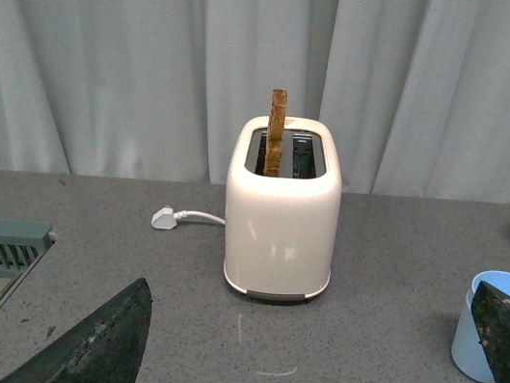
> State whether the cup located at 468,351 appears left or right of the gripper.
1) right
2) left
1
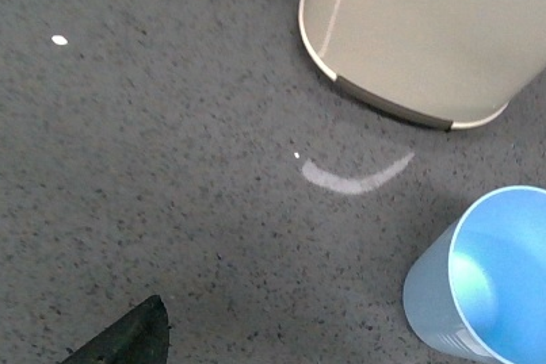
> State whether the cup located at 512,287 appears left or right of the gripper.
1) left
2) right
2
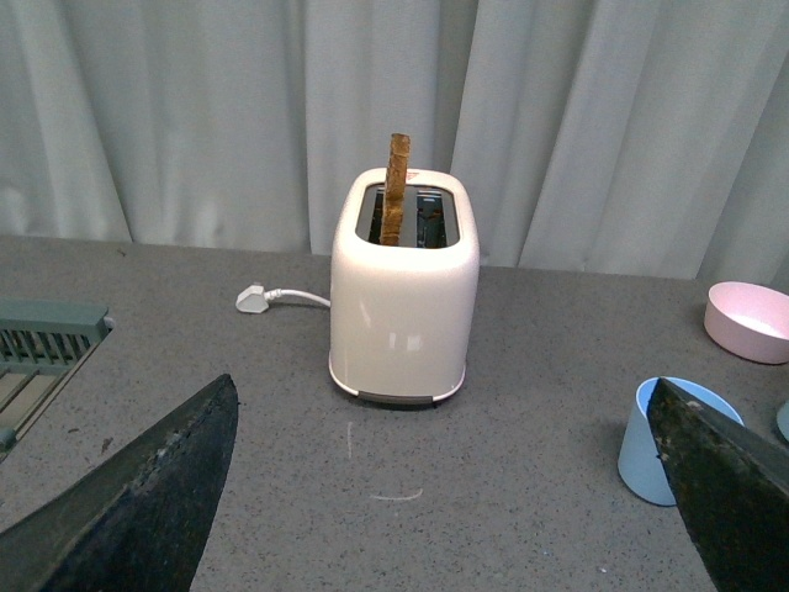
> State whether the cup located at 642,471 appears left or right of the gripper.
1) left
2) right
2
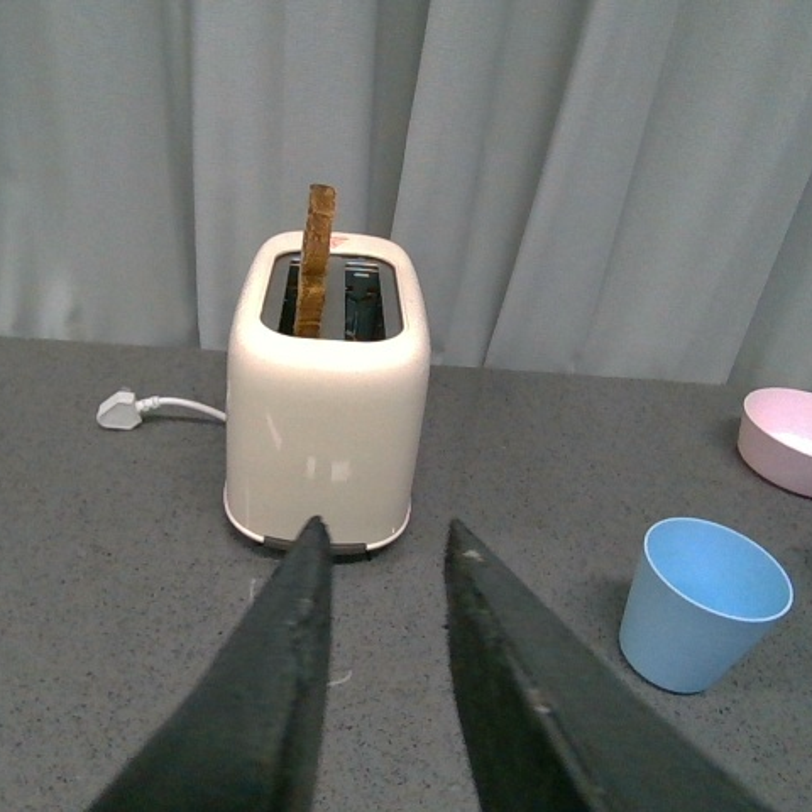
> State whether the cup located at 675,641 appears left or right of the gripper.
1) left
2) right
2
